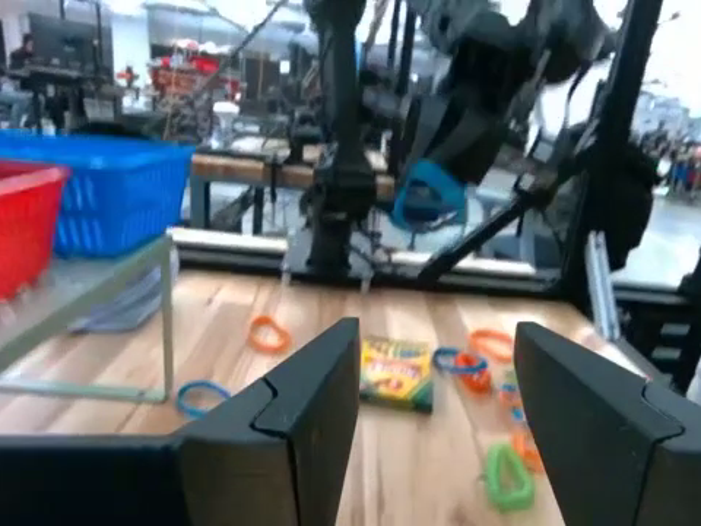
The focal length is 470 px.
Prompt: Estimate, in the real 3D scene, the distance from the surface at x=573, y=298 to the surface at x=313, y=313. (Unit: centimetres) No need to be exact.
Response: 39

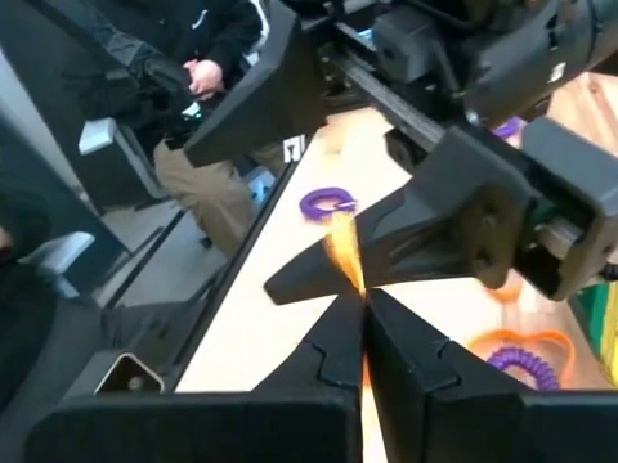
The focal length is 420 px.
Prompt: Estimate, in the real 3D scene, the distance from the surface at x=21, y=353 to the surface at x=314, y=175. (Unit: centimetres) No need to be exact.
Response: 46

